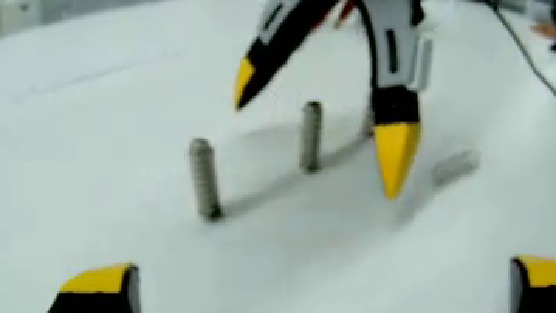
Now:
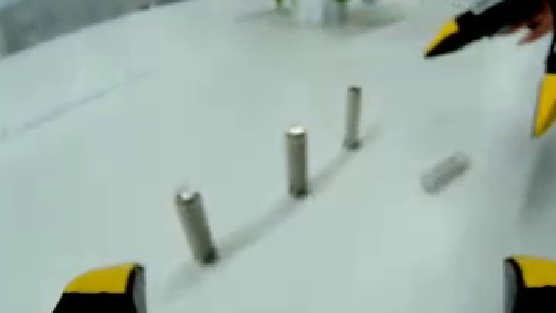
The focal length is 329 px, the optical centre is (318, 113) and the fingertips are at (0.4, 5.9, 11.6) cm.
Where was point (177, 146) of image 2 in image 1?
[198, 115]
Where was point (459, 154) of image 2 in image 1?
[473, 152]
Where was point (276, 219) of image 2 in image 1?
[285, 188]
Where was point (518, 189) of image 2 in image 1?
[526, 193]
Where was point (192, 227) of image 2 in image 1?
[203, 178]
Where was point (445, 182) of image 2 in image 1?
[457, 176]
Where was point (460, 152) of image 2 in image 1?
[475, 151]
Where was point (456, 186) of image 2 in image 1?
[467, 181]
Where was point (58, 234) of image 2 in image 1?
[68, 184]
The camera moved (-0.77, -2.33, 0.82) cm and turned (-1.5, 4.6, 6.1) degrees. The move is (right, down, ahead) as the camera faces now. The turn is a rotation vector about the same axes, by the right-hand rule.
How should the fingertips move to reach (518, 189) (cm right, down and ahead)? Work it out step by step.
Same point in image 1: (526, 193)
Lens distortion: too large to triangulate
Depth by eye ≈ 24.5 cm
Right of the camera ≈ 17.5 cm
Down from the camera ≈ 6.7 cm
From the fingertips = (right, down, depth) − fingertips = (17.5, 6.7, 24.5) − (0.4, 5.9, 11.6) = (17.1, 0.8, 12.9) cm
Would closing now pinch that exact spot? no
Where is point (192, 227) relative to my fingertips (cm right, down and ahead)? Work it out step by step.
Same point in image 1: (203, 178)
Lens distortion: too large to triangulate
Depth by eye ≈ 17.0 cm
Right of the camera ≈ -7.2 cm
Down from the camera ≈ 6.5 cm
From the fingertips = (right, down, depth) − fingertips = (-7.2, 6.5, 17.0) − (0.4, 5.9, 11.6) = (-7.6, 0.6, 5.4) cm
Would closing now pinch that exact spot? no
